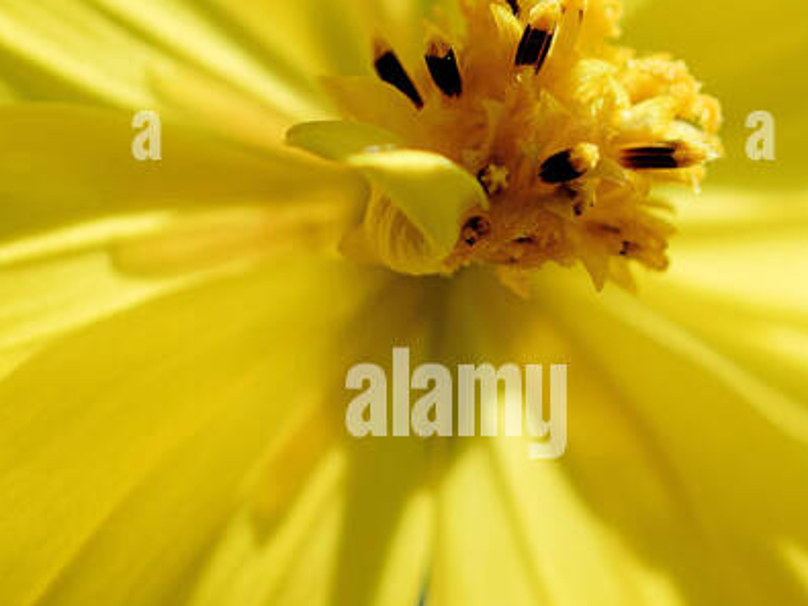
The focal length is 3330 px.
I'd like the distance from the camera to the flower center disc @ (551, 125). [cm]
Maybe 12.7 centimeters.
depth from camera for the yellow cosmos flower @ (461, 162)
[cm]
Roughly 12.9 centimeters.
how far away is the point at (804, 168) from the camera in this shot
[cm]
Around 13.8 centimeters.
